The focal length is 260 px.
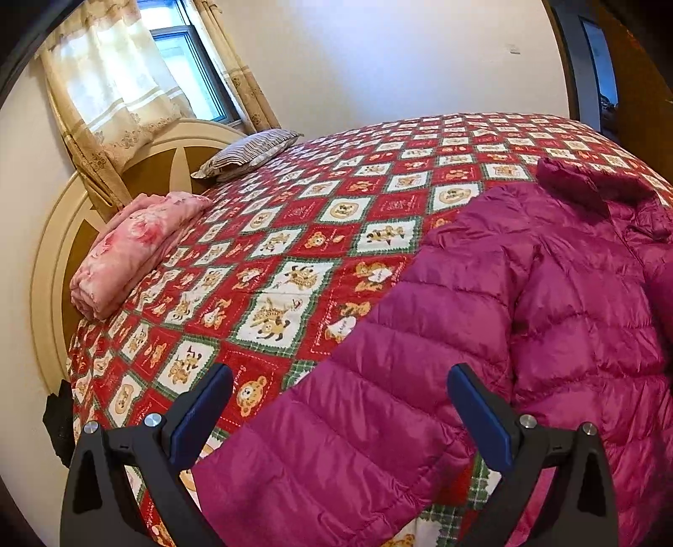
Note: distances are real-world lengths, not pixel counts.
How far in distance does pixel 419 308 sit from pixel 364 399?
3.21 inches

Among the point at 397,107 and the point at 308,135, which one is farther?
the point at 308,135

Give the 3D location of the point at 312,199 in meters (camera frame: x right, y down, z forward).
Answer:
(-0.056, -0.190, 0.518)

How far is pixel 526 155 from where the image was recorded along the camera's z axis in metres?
0.407

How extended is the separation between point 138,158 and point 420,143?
122.4cm

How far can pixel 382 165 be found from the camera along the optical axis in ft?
1.887

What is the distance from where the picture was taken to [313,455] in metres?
0.154

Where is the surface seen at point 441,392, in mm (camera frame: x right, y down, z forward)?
(65, 65, 147)

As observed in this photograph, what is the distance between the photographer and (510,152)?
436 mm

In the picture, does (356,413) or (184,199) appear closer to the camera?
(356,413)

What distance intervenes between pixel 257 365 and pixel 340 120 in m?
2.217

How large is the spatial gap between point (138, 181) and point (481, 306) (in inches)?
53.91

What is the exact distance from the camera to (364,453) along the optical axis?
0.146 m

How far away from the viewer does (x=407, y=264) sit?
0.293 meters

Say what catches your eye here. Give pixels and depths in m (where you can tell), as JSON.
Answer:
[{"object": "folded pink blanket", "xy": [130, 253], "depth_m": 0.543}, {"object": "striped pillow", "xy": [247, 154], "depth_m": 1.102}, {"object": "headboard", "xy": [50, 261]}]

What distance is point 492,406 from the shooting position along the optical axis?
7.1cm

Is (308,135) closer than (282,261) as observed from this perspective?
No

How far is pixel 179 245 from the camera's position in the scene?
673mm
